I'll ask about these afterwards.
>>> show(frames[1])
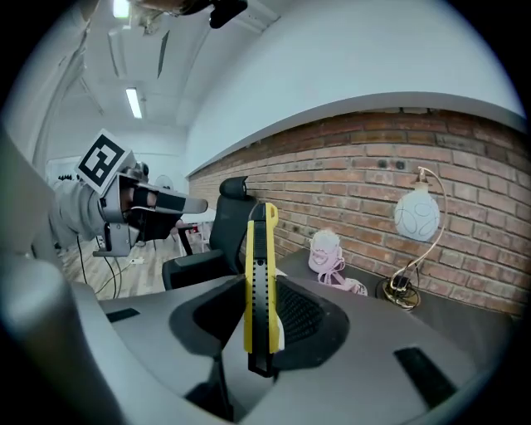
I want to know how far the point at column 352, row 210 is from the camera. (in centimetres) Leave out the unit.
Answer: 46
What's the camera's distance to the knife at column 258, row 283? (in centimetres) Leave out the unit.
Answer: 10
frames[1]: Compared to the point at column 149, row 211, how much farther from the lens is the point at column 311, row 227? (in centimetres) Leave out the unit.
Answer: 47
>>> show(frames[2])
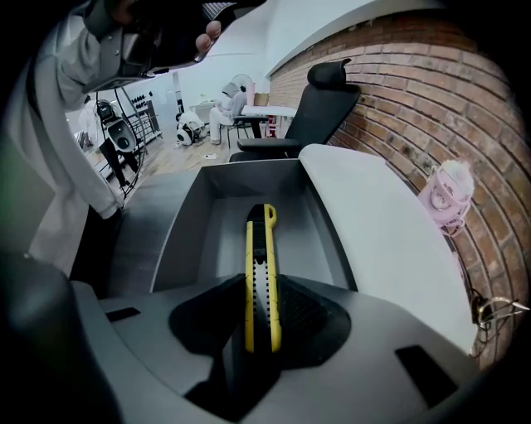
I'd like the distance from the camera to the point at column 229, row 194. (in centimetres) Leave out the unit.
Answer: 18
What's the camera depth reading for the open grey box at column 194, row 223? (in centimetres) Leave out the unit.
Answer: 12
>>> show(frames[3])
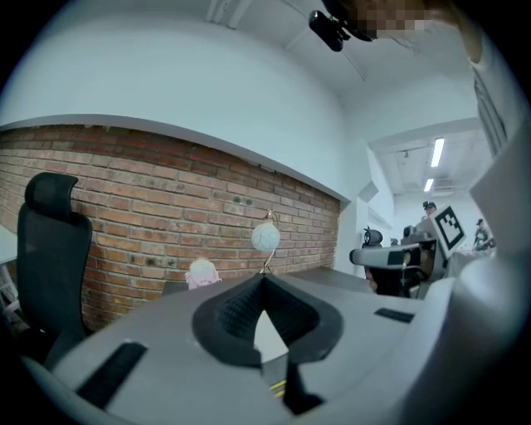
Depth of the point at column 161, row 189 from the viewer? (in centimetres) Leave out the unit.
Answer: 46
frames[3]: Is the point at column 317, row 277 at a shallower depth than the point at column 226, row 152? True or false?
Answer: False.
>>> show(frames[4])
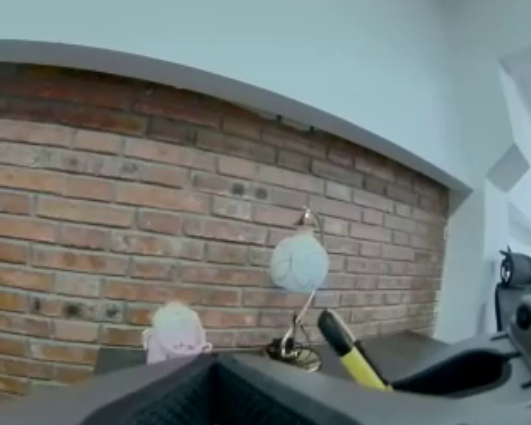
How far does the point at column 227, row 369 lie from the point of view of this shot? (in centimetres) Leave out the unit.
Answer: 9
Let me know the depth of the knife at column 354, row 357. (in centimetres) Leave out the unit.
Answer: 16
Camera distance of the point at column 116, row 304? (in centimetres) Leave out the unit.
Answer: 52
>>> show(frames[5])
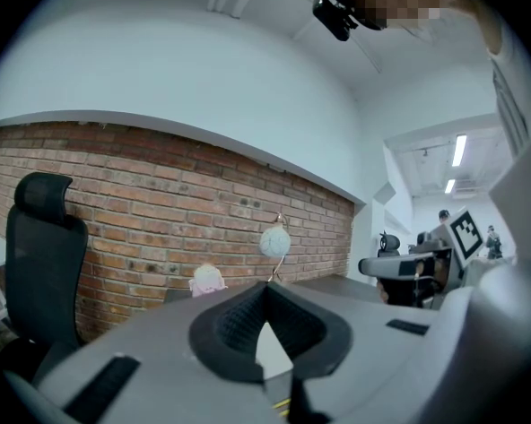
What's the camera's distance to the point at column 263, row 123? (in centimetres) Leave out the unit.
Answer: 58
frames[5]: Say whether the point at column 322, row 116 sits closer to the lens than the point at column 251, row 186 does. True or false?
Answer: False.
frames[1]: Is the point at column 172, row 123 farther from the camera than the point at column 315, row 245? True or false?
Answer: True.
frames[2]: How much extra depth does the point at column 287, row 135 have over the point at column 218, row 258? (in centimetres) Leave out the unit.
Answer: 73
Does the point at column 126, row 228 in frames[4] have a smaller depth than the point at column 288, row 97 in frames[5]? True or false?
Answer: True.
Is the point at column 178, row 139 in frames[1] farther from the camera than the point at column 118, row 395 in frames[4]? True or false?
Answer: True.
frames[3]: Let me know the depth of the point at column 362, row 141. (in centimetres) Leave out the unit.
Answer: 107
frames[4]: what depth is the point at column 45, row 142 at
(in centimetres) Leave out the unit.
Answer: 46
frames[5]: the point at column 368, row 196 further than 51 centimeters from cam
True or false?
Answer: True.
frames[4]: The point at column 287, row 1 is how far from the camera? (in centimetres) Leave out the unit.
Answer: 65
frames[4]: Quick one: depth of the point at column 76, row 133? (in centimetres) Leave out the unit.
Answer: 49
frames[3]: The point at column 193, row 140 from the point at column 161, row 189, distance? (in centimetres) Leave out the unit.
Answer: 26
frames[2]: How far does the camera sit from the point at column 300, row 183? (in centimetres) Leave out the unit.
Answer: 17
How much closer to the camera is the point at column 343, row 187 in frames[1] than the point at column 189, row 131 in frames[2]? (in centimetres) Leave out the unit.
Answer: 143
